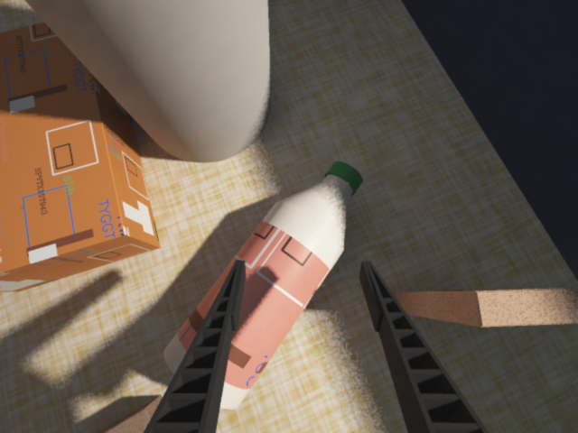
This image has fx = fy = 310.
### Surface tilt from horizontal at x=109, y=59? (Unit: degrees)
89

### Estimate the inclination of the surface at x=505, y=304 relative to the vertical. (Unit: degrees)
90

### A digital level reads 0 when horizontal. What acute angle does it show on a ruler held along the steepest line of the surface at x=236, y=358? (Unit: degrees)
23

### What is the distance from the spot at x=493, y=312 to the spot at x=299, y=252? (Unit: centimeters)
12

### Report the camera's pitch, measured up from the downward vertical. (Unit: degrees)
14

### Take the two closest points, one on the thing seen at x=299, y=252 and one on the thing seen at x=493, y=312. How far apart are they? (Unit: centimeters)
6

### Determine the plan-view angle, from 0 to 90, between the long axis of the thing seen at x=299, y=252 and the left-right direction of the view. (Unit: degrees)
54

